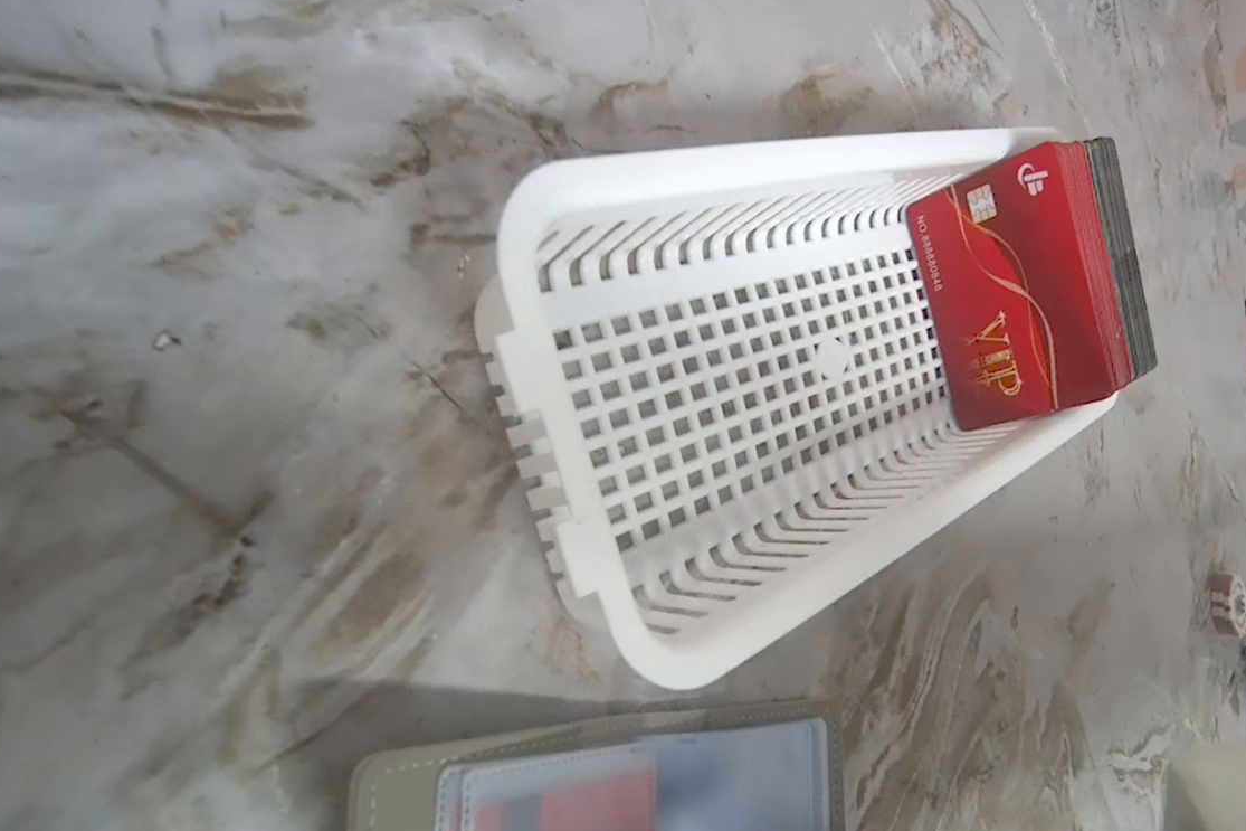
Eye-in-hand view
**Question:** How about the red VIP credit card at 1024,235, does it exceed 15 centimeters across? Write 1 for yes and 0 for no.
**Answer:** 0

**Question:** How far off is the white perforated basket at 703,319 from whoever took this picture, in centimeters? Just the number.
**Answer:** 22.1

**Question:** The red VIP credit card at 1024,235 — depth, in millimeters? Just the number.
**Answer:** 272

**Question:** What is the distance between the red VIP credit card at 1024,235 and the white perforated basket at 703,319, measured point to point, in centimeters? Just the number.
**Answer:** 13.5

